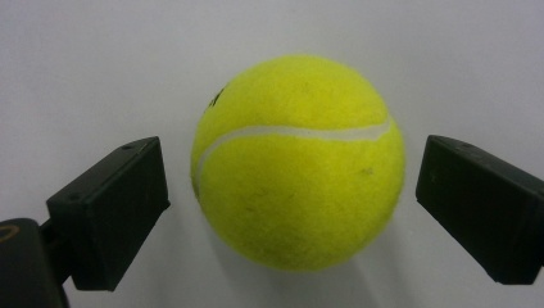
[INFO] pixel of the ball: (298,159)
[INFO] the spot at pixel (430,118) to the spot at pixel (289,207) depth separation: 6.9 cm
